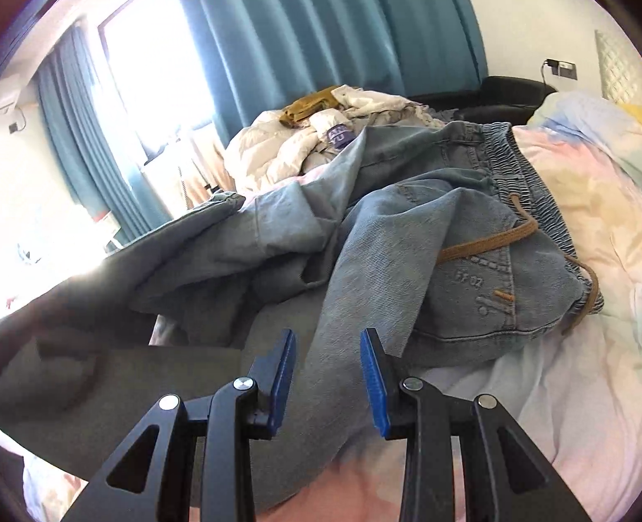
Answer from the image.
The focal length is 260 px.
Now find how far the spot at <266, 301> is from the spot at <447, 268>.
[A] 238 millimetres
[B] 161 millimetres
[C] 108 millimetres
[D] 354 millimetres

B

What's the camera depth reading for the spot at <195, 120>?
[A] 2499 millimetres
[B] 1282 millimetres
[C] 9497 millimetres
[D] 4872 millimetres

B

Is the separation between the spot at <266, 301> and the camera under 440 millimetres?
[A] Yes
[B] No

A

the depth at the spot at <326, 94>?
[A] 1413 millimetres
[B] 2160 millimetres
[C] 924 millimetres
[D] 605 millimetres

C

How far away does the spot at <365, 263> sit from the point where this was shot?
[A] 165 millimetres
[B] 50 millimetres
[C] 27 millimetres
[D] 91 millimetres

A

Work out which of the spot at <397, 411> and the spot at <326, 136> is closer to the camera.
[A] the spot at <326, 136>
[B] the spot at <397, 411>

B

